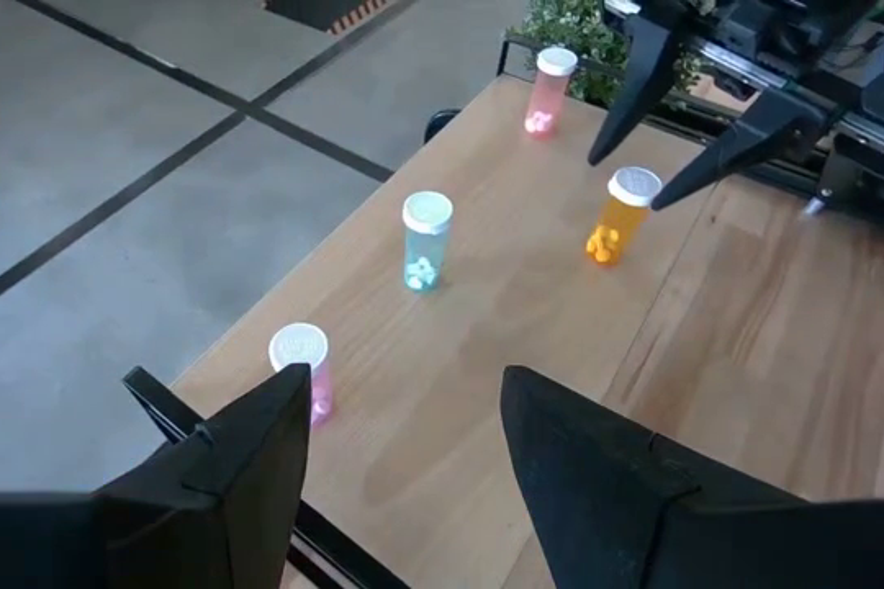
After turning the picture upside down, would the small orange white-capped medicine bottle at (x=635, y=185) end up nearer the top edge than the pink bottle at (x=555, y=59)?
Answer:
yes
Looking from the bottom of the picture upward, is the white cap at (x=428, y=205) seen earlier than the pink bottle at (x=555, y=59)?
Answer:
yes
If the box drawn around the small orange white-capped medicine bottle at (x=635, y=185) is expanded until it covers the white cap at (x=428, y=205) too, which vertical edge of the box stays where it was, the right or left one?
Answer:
right
